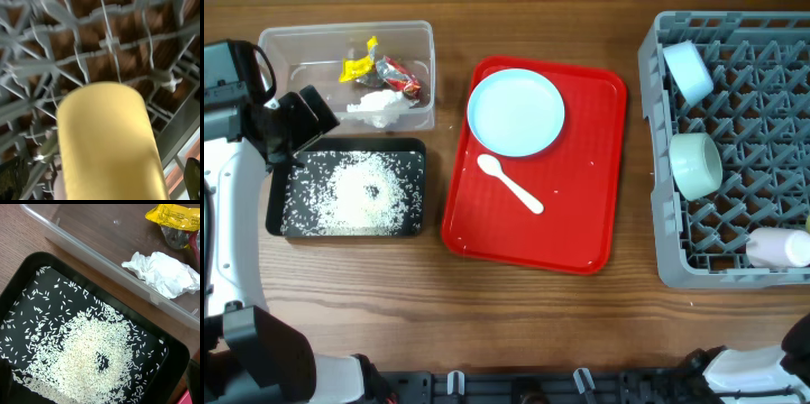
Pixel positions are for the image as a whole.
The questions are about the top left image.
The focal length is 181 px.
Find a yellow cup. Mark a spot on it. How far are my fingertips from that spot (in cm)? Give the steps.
Where the fingertips would meet: at (104, 165), depth ≈ 9.5 cm
Yellow cup: at (106, 133), depth ≈ 10.7 cm
Ahead = object depth - fingertip depth = 10.7 - 9.5 = 1.2 cm
Right of the fingertips ≈ 0.1 cm
Down from the fingertips ≈ -1.5 cm
Distance = sqrt(ahead^2 + right^2 + down^2) = sqrt(1.2^2 + 0.1^2 + (-1.5)^2) = 1.9 cm
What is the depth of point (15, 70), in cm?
13.2
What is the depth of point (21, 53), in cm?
20.7
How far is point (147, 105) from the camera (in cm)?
20.7
